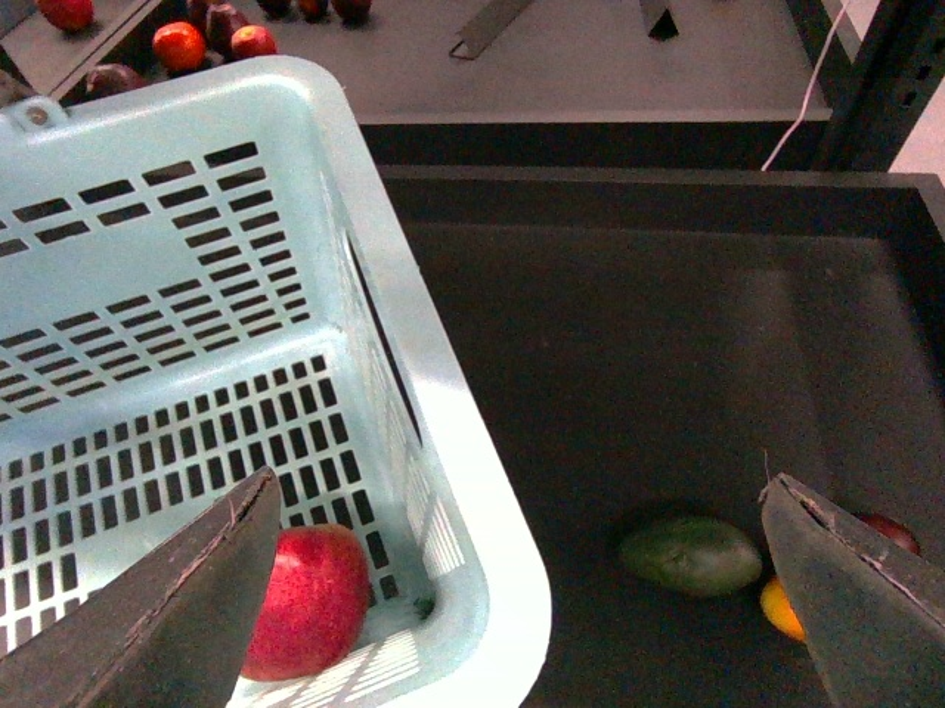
**Question:** The green avocado @ (693, 553) — how wide is it in reality?
**Answer:** 5.8 centimeters wide.

**Question:** Longest side of the green avocado @ (693, 553) — how long?
**Answer:** Estimated 9.9 centimeters.

**Question:** In terms of depth, which comes first from the camera: the apple @ (312, 598) or the green avocado @ (693, 553)?
**Answer:** The apple is in front.

